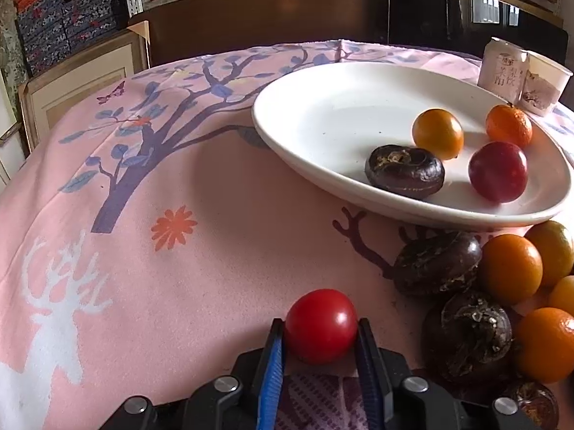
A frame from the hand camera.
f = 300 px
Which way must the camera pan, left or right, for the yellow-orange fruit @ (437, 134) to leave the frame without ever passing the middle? left
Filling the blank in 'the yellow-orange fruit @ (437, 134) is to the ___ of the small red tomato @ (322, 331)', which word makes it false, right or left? left
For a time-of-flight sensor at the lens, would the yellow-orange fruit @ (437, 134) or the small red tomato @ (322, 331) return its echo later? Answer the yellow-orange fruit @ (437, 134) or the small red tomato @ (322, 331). the yellow-orange fruit
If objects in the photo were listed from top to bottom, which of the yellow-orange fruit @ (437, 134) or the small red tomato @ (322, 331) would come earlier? the yellow-orange fruit
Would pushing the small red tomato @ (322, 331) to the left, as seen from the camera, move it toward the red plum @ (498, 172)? no
